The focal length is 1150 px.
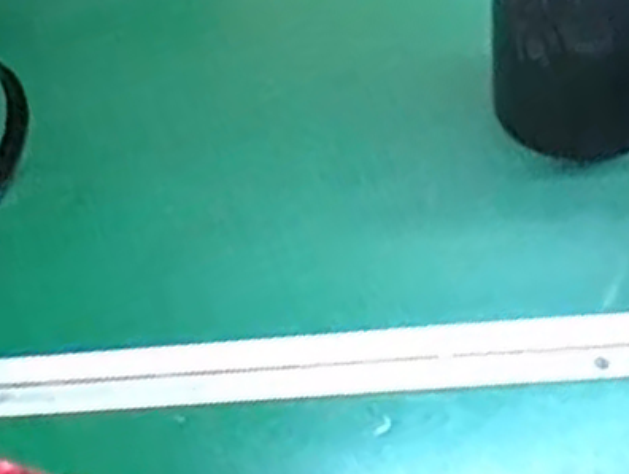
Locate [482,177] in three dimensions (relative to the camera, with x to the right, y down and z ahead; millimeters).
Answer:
(120, -42, 819)

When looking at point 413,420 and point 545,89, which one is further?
point 545,89

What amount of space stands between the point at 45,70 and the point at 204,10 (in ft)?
0.48

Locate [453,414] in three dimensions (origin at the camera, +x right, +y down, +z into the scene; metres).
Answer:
(0.080, 0.101, 0.667)

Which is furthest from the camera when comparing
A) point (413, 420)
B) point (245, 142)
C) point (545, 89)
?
point (245, 142)

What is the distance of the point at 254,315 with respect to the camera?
33.00 inches

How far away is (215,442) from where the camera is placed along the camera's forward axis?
669mm

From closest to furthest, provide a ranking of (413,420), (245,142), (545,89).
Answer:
(413,420), (545,89), (245,142)

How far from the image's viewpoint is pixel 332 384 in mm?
696

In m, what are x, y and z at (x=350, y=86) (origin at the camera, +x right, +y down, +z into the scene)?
(0.028, -0.118, 0.900)

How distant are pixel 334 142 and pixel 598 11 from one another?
221 millimetres

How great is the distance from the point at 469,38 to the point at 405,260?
18.8 cm

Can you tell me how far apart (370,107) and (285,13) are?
0.16 metres

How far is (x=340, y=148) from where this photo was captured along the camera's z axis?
870 millimetres

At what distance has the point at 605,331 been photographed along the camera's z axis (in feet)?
2.23

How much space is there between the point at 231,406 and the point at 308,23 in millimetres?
404

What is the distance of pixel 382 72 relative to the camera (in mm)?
899

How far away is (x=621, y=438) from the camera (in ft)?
2.05

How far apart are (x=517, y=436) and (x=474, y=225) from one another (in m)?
0.21

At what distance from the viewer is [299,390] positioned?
0.70 m

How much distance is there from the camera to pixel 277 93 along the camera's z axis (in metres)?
0.94

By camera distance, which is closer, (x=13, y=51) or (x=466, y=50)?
(x=466, y=50)
